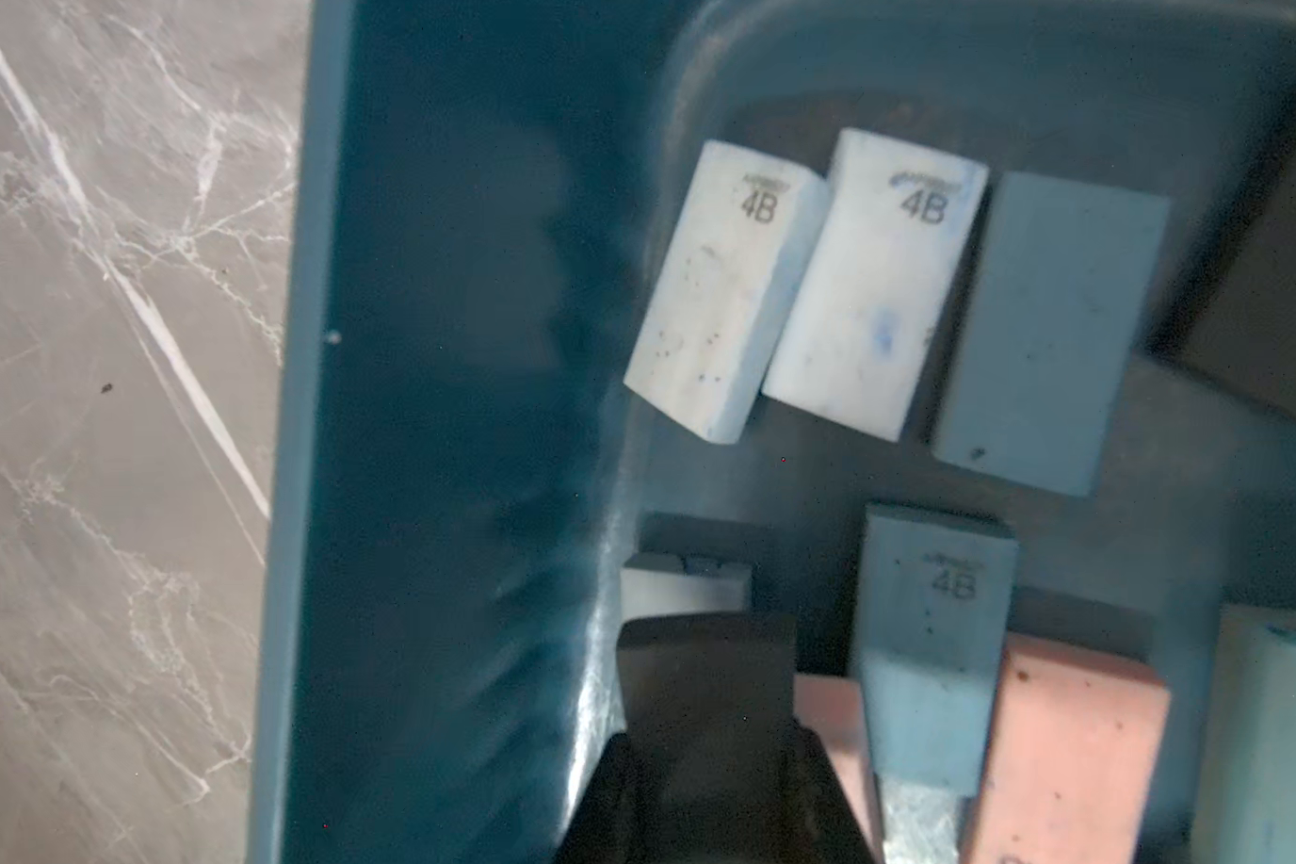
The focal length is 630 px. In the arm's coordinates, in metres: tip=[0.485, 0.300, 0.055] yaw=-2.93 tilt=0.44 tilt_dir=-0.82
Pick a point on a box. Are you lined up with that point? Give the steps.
Box: at (419, 245)
Where the gripper would land: (720, 767)
Gap right in the image ≈ -0.033 m
Gap up in the image ≈ 0.070 m
Image right, in the arm's axes = (cos(yaw), sin(yaw)) = (cos(-2.93), sin(-2.93)) = (-0.978, -0.210)
Image up, in the arm's axes = (-sin(yaw), cos(yaw)) = (0.210, -0.978)
Move = gap right × image right + gap up × image up = -0.033 × (-0.978, -0.210) + 0.070 × (0.210, -0.978) = (0.047, -0.062) m
Target = tip + move = (0.485, 0.300) + (0.047, -0.062) = (0.532, 0.238) m
Distance to move = √(0.047² + (-0.062)²) = 0.078 m
Lined up (within 0.02 m)? 0.078 ≥ 0.02, so no
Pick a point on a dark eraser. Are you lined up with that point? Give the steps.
Dark eraser: at (704, 685)
Where the gripper would land: (720, 767)
Gap right in the image ≈ 0.000 m
Gap up in the image ≈ 0.015 m
Image right, in the arm's axes = (cos(yaw), sin(yaw)) = (cos(-2.93), sin(-2.93)) = (-0.978, -0.210)
Image up, in the arm's axes = (-sin(yaw), cos(yaw)) = (0.210, -0.978)
Move = gap right × image right + gap up × image up = 0.000 × (-0.978, -0.210) + 0.015 × (0.210, -0.978) = (0.003, -0.015) m
Target = tip + move = (0.485, 0.300) + (0.003, -0.015) = (0.488, 0.285) m
Distance to move = √(0.003² + (-0.015)²) = 0.015 m
Lined up (within 0.02 m)? 0.015 < 0.02, so yes
